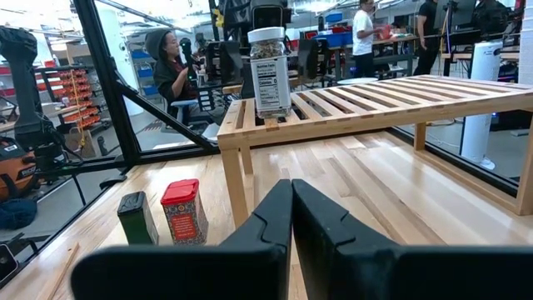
Input: The jar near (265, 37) won't move. To reach it, does the red container near (180, 200) go up or down in the image?
[a] down
[b] up
Output: [b]
Input: right or left: where does the jar have to go to get to the red container near (180, 200)?
[a] right
[b] left
Output: [b]
Input: Hey, if I nudge the gripper 20 cm forward, are the fingertips going to end up short of the jar?
[a] Yes
[b] No
Output: [a]
